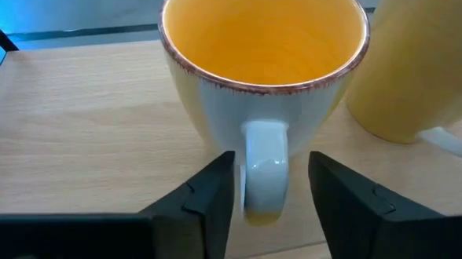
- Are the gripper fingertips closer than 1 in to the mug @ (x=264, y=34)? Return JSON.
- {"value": false}
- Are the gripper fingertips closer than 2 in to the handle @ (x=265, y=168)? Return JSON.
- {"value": true}
